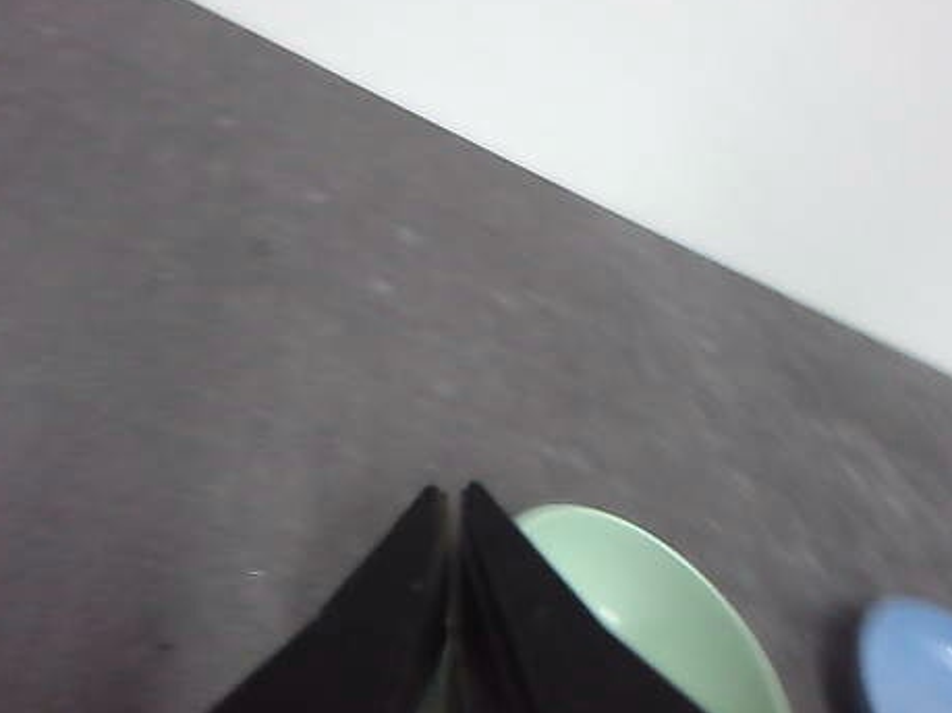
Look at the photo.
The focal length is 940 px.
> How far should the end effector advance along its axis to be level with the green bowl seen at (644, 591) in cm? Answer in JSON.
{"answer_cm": 22.9}
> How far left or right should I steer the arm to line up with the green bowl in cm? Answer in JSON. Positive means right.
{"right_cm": 8.0}
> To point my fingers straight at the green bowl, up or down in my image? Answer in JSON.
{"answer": "down"}
